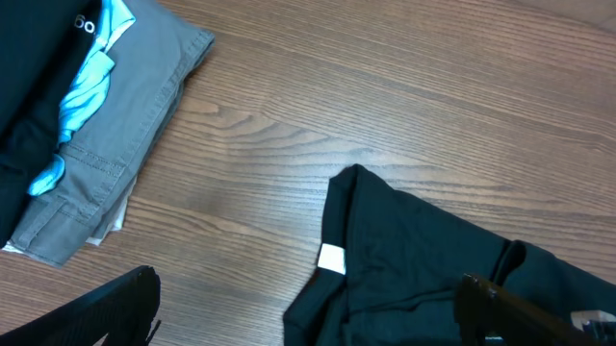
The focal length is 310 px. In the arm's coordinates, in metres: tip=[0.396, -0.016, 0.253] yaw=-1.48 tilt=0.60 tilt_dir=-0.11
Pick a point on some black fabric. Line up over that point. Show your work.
Black fabric: at (29, 140)
Where the gripper would land: (275, 233)
Offset right in the picture ~ -0.198 m
Offset up in the picture ~ 0.076 m
Picture right, in the arm's axes = (cos(yaw), sin(yaw)) = (cos(-1.48), sin(-1.48)) = (0.091, -0.996)
Picture up, in the arm's axes = (-sin(yaw), cos(yaw)) = (0.996, 0.091)
Move = offset right * picture right + offset up * picture up = -0.198 * (0.091, -0.996) + 0.076 * (0.996, 0.091) = (0.058, 0.204) m
New position = tip + move = (0.396, -0.016) + (0.058, 0.204) = (0.454, 0.188) m
Length of the move = sqrt(0.058**2 + 0.204**2) = 0.212 m
Already lined up (within 0.02 m)? 0.212 >= 0.02, so no
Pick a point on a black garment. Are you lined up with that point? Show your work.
Black garment: at (381, 306)
Where the gripper would land: (275, 233)
Offset right in the picture ~ 0.120 m
Offset up in the picture ~ -0.080 m
Picture right, in the arm's axes = (cos(yaw), sin(yaw)) = (cos(-1.48), sin(-1.48)) = (0.091, -0.996)
Picture up, in the arm's axes = (-sin(yaw), cos(yaw)) = (0.996, 0.091)
Move = offset right * picture right + offset up * picture up = 0.120 * (0.091, -0.996) + (-0.080) * (0.996, 0.091) = (-0.069, -0.127) m
New position = tip + move = (0.396, -0.016) + (-0.069, -0.127) = (0.327, -0.143) m
Length of the move = sqrt((-0.069)**2 + (-0.127)**2) = 0.145 m
Lined up (within 0.02 m)? 0.145 >= 0.02, so no
